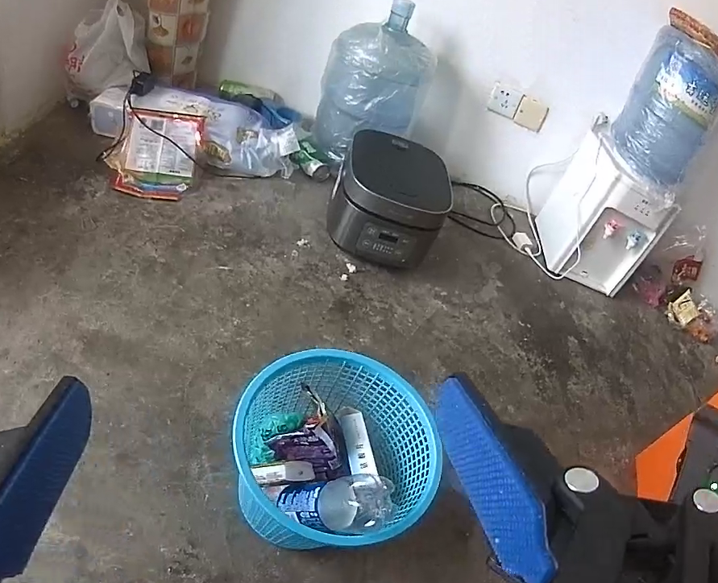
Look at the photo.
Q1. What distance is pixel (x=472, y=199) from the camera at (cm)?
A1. 146.3 cm

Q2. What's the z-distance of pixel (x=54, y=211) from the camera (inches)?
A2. 34.9 in

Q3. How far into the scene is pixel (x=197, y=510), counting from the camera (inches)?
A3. 24.9 in

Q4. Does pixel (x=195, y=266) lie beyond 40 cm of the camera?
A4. Yes

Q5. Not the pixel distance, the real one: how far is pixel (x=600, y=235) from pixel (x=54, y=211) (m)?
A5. 1.362 m

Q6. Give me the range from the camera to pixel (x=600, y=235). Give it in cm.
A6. 125.3 cm

